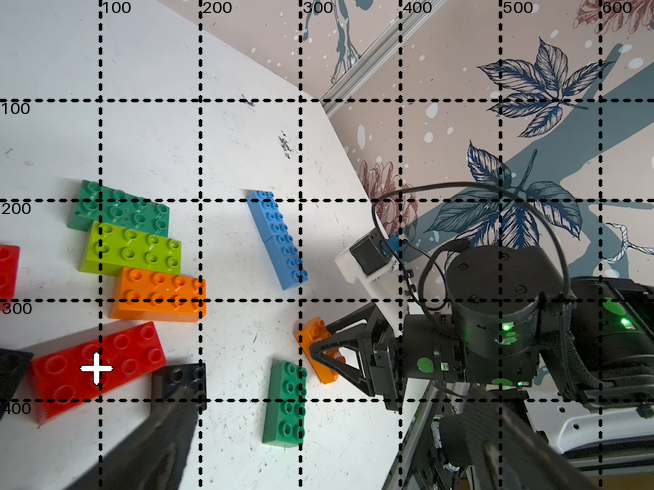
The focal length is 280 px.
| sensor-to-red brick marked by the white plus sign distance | 17.0 cm |
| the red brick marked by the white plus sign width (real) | 3.1 cm |
